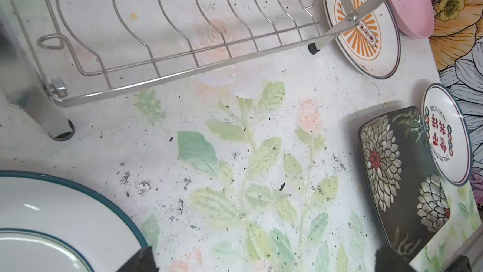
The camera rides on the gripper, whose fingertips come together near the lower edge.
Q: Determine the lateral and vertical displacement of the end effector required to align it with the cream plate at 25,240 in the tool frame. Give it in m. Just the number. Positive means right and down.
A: -0.164, 0.058
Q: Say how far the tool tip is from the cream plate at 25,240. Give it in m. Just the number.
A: 0.183
